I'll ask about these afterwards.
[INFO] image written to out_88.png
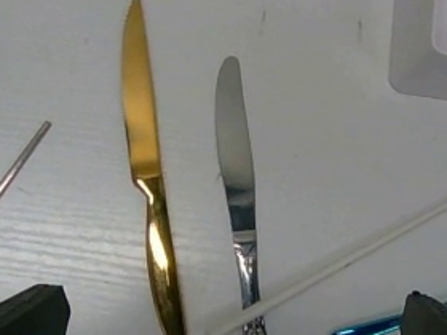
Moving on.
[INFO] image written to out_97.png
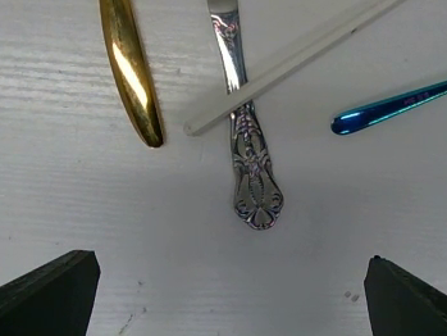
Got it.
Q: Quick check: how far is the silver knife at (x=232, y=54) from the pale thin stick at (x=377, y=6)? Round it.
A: The distance is about 3 inches.
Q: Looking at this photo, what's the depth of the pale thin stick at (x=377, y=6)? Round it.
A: Close to 10 inches.
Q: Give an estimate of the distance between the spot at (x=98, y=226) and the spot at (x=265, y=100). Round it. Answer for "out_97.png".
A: That's roughly 4 inches.
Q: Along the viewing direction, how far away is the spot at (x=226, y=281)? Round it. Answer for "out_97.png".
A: The depth is 11 inches.
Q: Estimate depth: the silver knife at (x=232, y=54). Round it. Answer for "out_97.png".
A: About 10 inches.
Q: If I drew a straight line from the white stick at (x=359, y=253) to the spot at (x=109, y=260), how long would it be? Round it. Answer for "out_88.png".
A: Best guess: 6 inches.
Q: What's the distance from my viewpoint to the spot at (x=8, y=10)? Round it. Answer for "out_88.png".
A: The depth is 16 inches.
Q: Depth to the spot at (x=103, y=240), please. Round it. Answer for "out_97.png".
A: Somewhere near 11 inches.
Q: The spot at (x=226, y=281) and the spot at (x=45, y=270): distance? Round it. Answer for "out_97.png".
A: approx 6 inches
